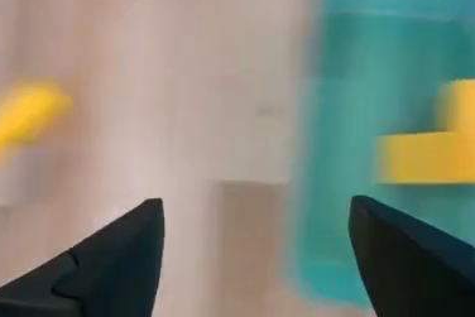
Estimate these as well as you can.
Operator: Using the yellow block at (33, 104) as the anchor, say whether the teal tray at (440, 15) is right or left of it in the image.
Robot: Right.
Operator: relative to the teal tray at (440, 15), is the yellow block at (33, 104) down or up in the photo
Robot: Down.
